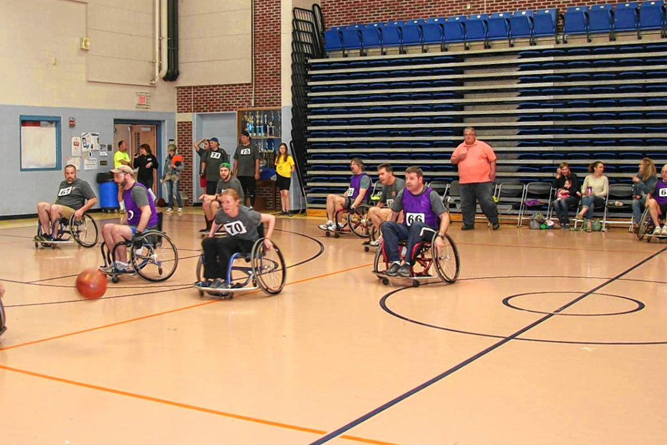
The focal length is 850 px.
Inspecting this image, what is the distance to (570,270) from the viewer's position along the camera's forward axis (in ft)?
30.4

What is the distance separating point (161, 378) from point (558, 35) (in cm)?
1214

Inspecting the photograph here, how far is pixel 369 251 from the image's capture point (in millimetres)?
11042

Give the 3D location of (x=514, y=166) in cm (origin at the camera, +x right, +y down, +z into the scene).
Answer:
(323, -102, 1538)

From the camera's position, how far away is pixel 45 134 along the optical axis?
53.1 ft

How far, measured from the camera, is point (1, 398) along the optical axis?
453 cm

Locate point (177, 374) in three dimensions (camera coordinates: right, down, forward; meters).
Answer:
(-0.93, 0.90, 5.05)

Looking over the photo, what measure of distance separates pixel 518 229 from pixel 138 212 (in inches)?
289

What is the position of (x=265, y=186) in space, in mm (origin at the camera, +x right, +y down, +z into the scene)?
(-1431, -766, 17654)

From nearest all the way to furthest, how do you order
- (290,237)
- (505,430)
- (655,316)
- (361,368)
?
1. (505,430)
2. (361,368)
3. (655,316)
4. (290,237)

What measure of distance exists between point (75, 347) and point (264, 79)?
12.6 metres

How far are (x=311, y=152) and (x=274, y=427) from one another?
13.2 metres

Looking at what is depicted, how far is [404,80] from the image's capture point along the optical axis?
1622 cm

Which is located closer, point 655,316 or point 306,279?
point 655,316

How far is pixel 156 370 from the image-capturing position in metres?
5.13

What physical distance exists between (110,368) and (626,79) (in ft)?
38.4

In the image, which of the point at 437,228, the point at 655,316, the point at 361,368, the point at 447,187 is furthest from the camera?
the point at 447,187

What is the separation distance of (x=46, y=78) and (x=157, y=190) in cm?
331

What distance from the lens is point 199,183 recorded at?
61.3 ft

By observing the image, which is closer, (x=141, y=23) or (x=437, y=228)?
(x=437, y=228)

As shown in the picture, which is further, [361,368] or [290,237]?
[290,237]

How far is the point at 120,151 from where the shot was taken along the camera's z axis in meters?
15.9

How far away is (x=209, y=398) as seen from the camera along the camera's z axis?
4.58 metres
